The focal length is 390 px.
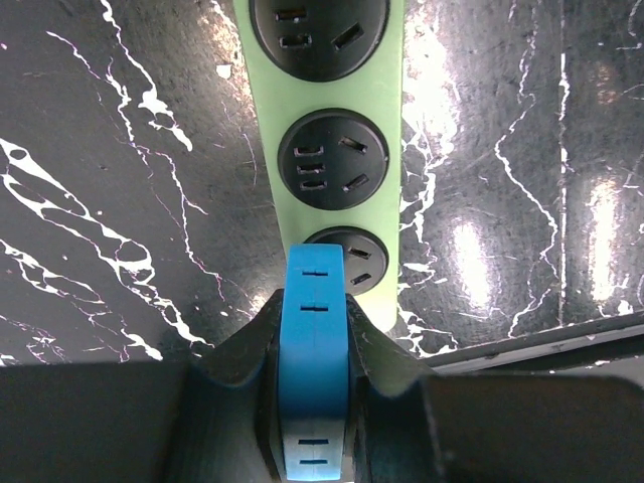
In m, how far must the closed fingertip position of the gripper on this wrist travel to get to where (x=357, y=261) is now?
0.021

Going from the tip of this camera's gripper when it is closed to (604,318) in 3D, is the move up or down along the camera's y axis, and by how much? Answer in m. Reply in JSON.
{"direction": "down", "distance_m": 0.023}

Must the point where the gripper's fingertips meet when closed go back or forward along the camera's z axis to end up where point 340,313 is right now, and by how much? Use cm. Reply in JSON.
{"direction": "back", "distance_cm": 5.0}

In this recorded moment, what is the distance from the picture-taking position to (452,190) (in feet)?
0.559

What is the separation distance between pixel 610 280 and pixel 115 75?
248 millimetres

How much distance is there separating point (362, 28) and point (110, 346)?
0.236 meters

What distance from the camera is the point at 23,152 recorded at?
16.1cm

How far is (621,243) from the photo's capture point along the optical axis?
187mm

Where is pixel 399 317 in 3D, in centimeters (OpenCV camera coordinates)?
(4.4, 4.1, 22.3)

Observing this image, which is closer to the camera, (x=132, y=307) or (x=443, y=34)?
(x=443, y=34)

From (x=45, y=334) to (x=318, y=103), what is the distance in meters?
0.230

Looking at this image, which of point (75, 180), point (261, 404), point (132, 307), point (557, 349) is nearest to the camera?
point (261, 404)

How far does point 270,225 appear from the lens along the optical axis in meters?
0.184

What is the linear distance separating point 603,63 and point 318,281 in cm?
12.7

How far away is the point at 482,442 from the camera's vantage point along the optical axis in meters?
0.031

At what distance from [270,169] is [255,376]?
0.085 m

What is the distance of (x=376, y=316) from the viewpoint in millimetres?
178

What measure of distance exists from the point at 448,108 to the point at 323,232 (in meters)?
0.067

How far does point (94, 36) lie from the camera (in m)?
0.133

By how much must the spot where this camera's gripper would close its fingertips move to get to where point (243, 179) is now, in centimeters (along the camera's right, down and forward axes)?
(-3.3, -4.7, 1.9)

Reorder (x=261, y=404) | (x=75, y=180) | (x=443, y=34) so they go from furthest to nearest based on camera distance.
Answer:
(x=75, y=180) → (x=443, y=34) → (x=261, y=404)

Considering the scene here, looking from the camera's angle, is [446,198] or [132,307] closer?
[446,198]

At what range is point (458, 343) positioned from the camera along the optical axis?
0.239 metres

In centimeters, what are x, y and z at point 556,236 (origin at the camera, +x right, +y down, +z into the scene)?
(11.1, -0.4, 18.5)

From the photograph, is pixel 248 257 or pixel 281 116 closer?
pixel 281 116

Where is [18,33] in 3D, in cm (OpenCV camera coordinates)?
(-10.4, -7.2, 13.3)

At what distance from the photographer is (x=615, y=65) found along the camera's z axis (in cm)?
13.7
